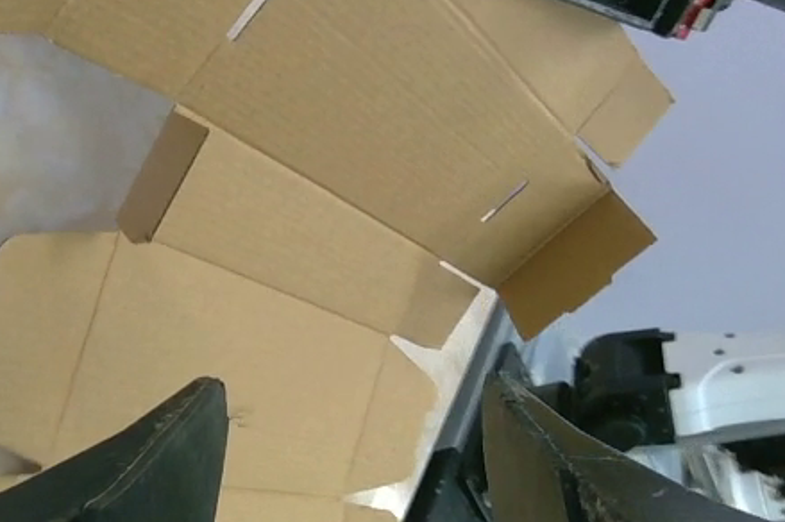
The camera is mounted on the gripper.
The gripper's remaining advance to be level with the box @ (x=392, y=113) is 0.162m.
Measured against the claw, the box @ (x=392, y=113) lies right.
